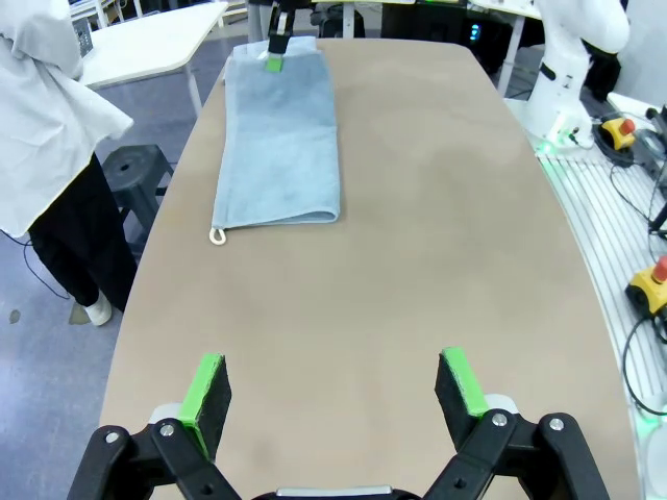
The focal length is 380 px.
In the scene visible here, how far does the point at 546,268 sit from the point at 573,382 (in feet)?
0.511

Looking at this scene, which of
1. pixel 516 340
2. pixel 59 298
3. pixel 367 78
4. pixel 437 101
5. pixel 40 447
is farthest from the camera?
pixel 59 298

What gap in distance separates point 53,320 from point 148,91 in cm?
189.4

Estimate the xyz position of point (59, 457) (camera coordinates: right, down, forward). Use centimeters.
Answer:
(-104.5, 77.3, 102.3)

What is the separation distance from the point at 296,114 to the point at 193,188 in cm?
22.5

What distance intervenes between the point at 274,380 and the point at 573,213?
0.687 m

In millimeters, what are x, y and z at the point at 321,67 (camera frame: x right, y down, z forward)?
(-22, -378, 692)

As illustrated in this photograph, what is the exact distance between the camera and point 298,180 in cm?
52.9

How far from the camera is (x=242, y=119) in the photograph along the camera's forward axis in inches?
24.23

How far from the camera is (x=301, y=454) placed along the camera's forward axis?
12.61 inches

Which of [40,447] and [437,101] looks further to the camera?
[40,447]

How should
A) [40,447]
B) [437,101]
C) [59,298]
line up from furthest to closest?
[59,298], [40,447], [437,101]

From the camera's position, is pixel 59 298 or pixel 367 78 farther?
pixel 59 298

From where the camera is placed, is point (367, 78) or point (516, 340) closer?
point (516, 340)

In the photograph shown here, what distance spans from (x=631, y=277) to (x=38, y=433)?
1.968 m

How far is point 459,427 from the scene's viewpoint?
4.10 inches

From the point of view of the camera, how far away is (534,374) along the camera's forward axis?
358mm

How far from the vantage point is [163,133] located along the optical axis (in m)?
2.100

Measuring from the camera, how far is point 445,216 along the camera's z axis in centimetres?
48.9

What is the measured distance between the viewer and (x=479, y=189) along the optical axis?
521 mm

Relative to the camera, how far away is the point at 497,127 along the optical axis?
2.021 ft

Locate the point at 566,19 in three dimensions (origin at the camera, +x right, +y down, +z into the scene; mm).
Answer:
(498, -505, 577)

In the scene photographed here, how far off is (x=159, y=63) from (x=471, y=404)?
1.053 m
